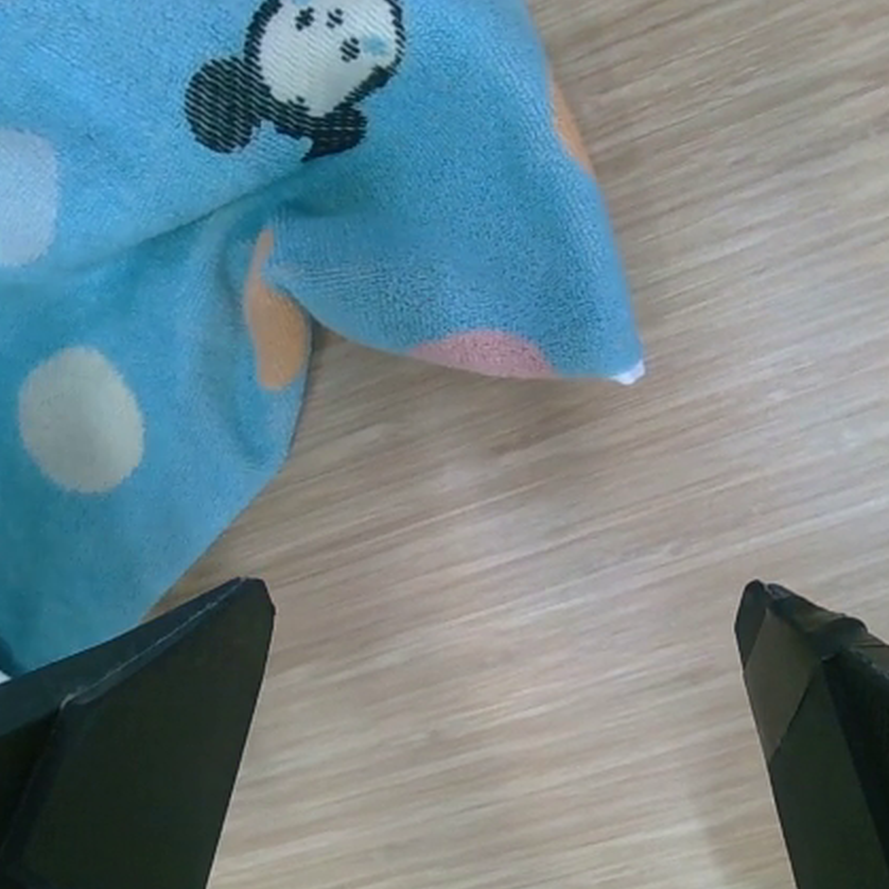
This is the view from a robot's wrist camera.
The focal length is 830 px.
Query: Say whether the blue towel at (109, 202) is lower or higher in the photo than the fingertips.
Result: higher
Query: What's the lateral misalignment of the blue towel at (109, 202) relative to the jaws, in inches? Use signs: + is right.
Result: -4.3
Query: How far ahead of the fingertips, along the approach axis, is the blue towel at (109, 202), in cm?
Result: 12.6
